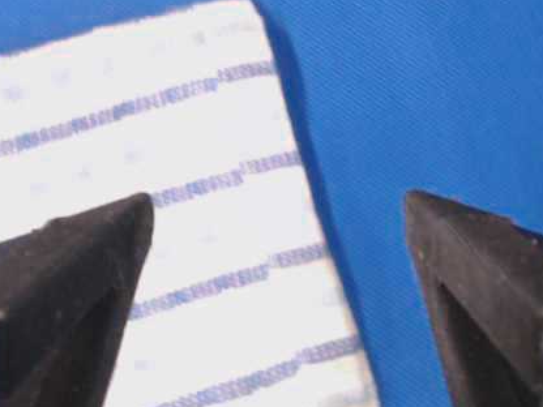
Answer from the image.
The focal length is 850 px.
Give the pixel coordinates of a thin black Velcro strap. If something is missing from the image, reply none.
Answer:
none
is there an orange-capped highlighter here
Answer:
nope
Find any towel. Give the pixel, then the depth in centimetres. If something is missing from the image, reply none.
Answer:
column 205, row 221, 24.0 cm
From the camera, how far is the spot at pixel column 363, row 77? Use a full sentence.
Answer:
The spot at pixel column 363, row 77 is at a depth of 25.6 cm.
